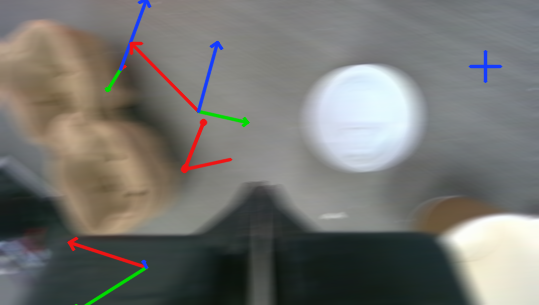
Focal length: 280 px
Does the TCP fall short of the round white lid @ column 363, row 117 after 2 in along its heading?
yes
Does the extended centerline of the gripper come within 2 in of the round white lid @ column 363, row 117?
no
